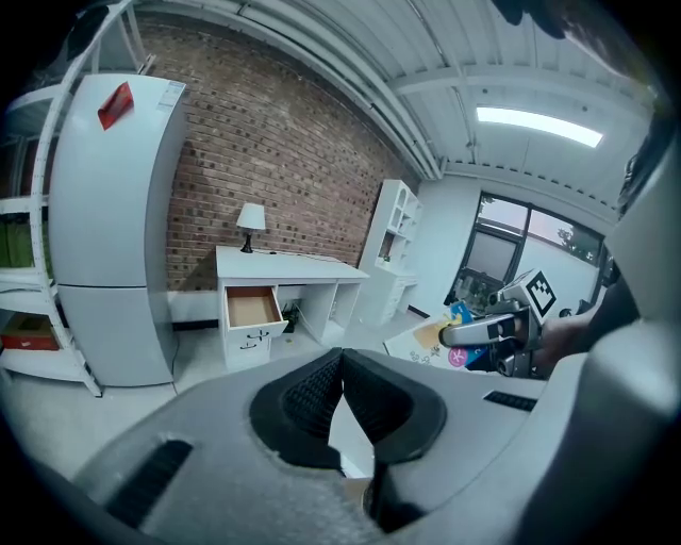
Any drawer in view? True or false?
true
